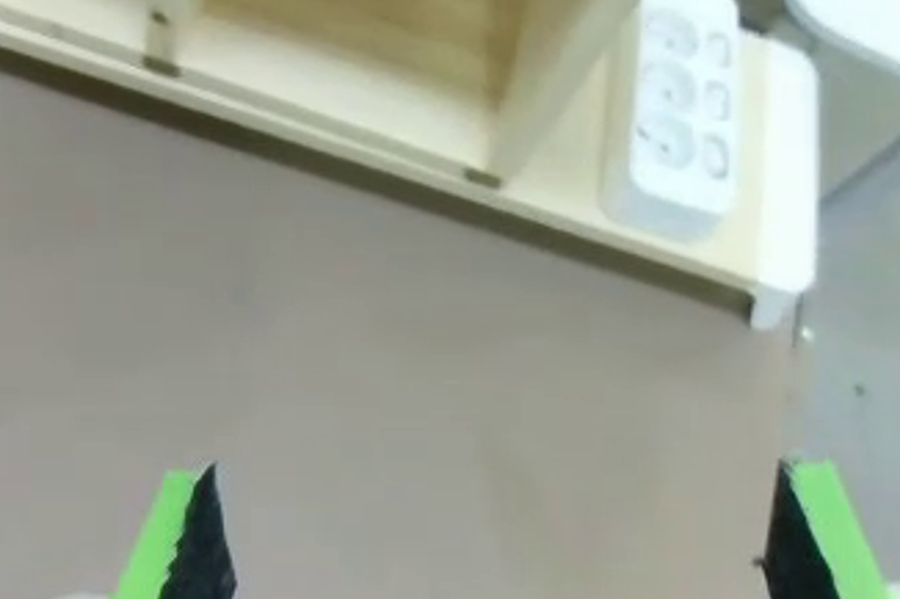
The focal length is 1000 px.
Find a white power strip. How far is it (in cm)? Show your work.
Position in the image: (677, 62)
Endpoints: (610, 96), (737, 104)
Apparent size = sqrt((737 - 610)^2 + (104 - 96)^2) = 127 px
Real size ≈ 7.9 cm
Distance = focal length * real size / apparent size = 1000 * 7.9 / 127 = 62.2 cm
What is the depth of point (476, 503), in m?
0.537
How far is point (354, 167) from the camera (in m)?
0.605
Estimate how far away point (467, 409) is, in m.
0.560
